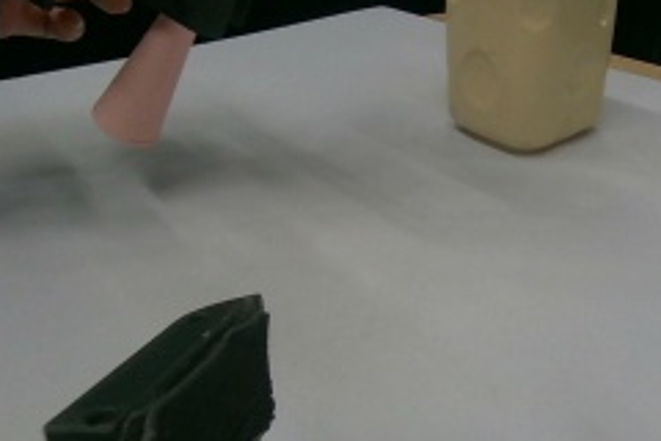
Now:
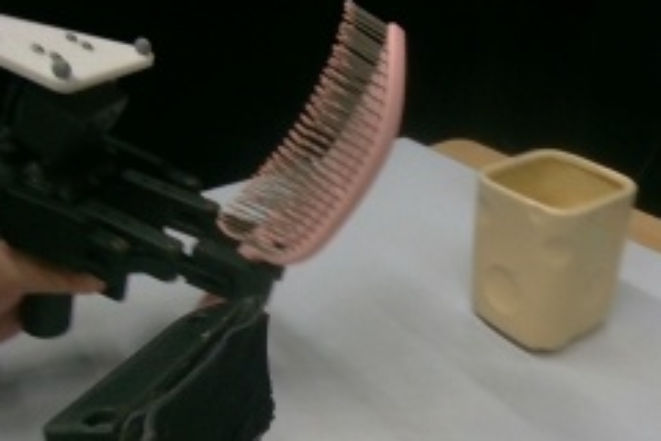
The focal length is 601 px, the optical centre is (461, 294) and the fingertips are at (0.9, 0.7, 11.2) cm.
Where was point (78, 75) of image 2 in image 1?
out of view
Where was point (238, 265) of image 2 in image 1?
out of view
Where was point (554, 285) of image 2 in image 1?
[536, 54]
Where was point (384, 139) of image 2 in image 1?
out of view
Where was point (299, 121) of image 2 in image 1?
out of view
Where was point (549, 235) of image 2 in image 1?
out of view
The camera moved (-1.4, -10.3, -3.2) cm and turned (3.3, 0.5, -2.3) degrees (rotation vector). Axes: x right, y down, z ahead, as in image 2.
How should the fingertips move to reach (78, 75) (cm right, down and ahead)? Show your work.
In image 1: out of view, so can't triangulate
Depth ≈ 23.8 cm
Right of the camera = (x − centre x) × depth ÷ focal length = (78 − 461) × 23.8 ÷ 601 = -15.2 cm
Down from the camera = (y − centre y) × depth ÷ focal length = (75 − 294) × 23.8 ÷ 601 = -8.7 cm
Offset = (right, down, depth) − fingertips = (-15.2, -8.7, 23.8) − (0.9, 0.7, 11.2) = (-16.1, -9.4, 12.6) cm
Between the fingers? no
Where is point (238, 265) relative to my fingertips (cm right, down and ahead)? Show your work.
In image 1: out of view, so can't triangulate
Depth ≈ 27.8 cm
Right of the camera = (x − centre x) × depth ÷ focal length = (238 − 461) × 27.8 ÷ 601 = -10.3 cm
Down from the camera = (y − centre y) × depth ÷ focal length = (265 − 294) × 27.8 ÷ 601 = -1.3 cm
Offset = (right, down, depth) − fingertips = (-10.3, -1.3, 27.8) − (0.9, 0.7, 11.2) = (-11.2, -2.0, 16.6) cm
Between the fingers? no
